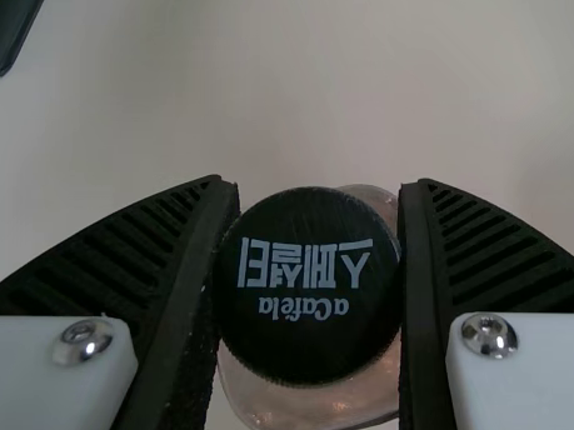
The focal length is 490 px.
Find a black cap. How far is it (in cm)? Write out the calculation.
Pixel: (307, 274)
Endpoints: (307, 188), (307, 384)
Size in the image = 384 − 188 = 196 px
Actual size ≈ 3.8 cm
Depth = focal length × actual size / size in the image = 490 × 3.8 / 196 = 9.5 cm
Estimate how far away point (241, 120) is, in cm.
31.9
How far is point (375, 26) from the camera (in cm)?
34.3
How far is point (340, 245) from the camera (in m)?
0.10
